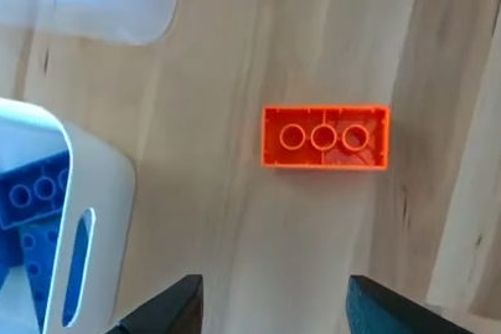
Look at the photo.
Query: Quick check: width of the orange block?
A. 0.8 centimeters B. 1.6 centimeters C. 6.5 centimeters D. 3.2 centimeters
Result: D.
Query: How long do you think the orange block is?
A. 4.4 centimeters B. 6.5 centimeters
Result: B.
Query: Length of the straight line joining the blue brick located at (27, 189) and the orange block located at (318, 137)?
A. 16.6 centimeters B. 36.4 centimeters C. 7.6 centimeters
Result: A.
